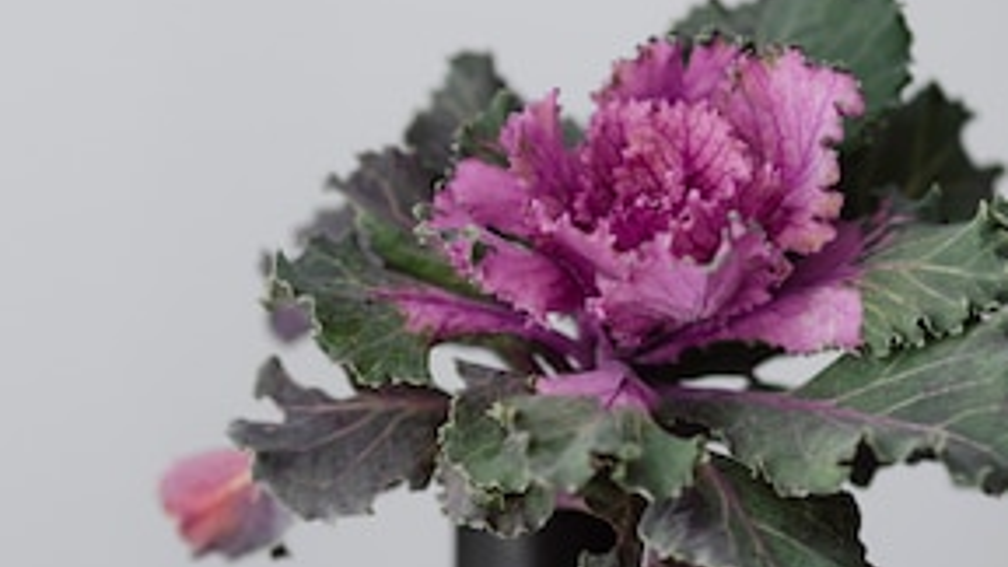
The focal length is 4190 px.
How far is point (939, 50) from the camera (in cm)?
119.3
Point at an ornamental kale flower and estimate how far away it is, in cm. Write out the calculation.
Pixel: (659, 218)
Edge pixels: (397, 299), (838, 162)
Span in pixels = sqrt((838 - 397)**2 + (299 - 162)**2) = 462 px
True span ~ 9.7 cm
Depth = focal length * true span / span in pixels = 4190 * 9.7 / 462 = 88.0 cm
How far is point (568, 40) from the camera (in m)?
1.210
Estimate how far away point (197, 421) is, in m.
1.256
